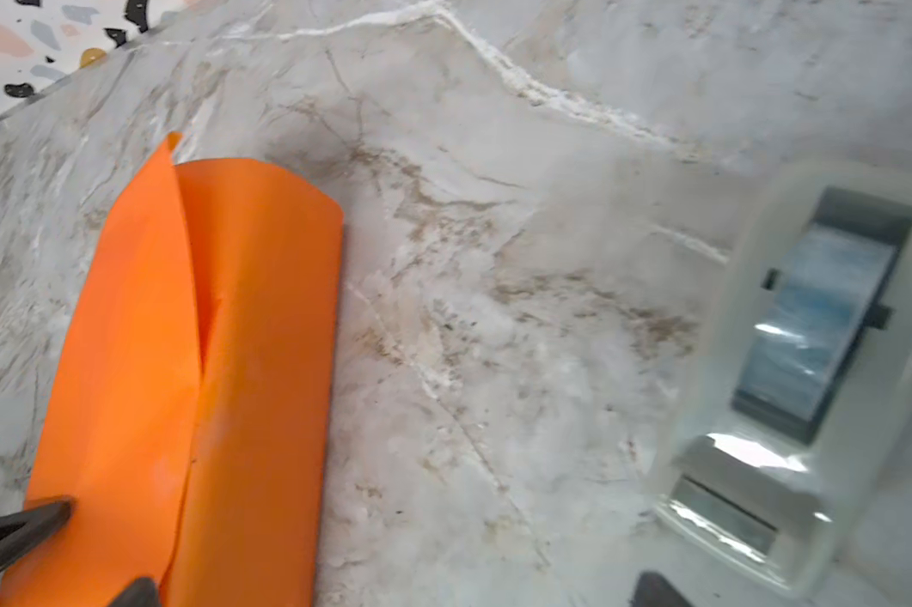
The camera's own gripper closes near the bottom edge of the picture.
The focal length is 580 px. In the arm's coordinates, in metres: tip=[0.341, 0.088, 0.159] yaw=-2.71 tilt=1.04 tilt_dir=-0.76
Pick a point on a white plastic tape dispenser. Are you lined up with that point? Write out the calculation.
White plastic tape dispenser: at (859, 250)
Going straight down, the gripper lands at: (615, 601)
Error right in the picture: about 0.088 m
Error up in the picture: about 0.076 m
Picture right, in the arm's axes = (cos(yaw), sin(yaw)) = (cos(-2.71), sin(-2.71)) = (-0.908, -0.418)
Picture up, in the arm's axes = (-sin(yaw), cos(yaw)) = (0.418, -0.908)
Move = error right * picture right + error up * picture up = 0.088 * (-0.908, -0.418) + 0.076 * (0.418, -0.908) = (-0.048, -0.106) m
Goal = tip + move = (0.341, 0.088) + (-0.048, -0.106) = (0.293, -0.018) m
Length of the move = sqrt((-0.048)^2 + (-0.106)^2) = 0.116 m
Lined up (within 0.02 m)? 0.116 >= 0.02, so no
